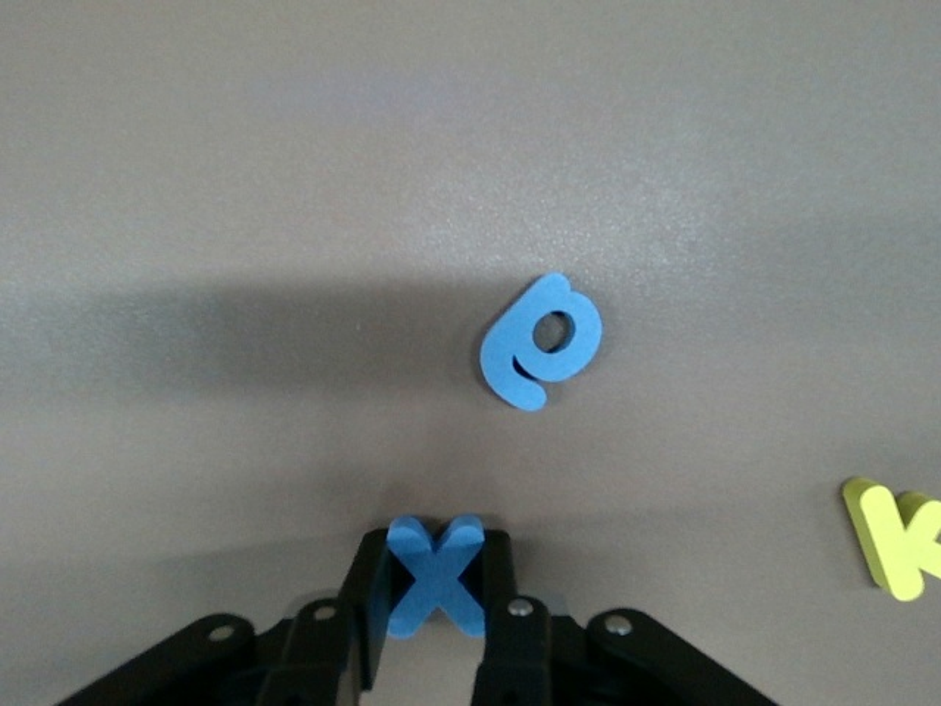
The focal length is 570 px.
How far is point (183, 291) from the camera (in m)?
0.148
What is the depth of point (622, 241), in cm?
14.7
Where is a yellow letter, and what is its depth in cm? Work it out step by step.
Position in the image: (897, 533)
Opposite edges: (891, 493), (891, 593)
Size in pixels = 593 - 493 = 100 px
Actual size ≈ 2.7 cm
Distance = focal length · actual size / size in pixels = 570 · 2.7 / 100 = 15.4 cm
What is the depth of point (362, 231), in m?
0.147
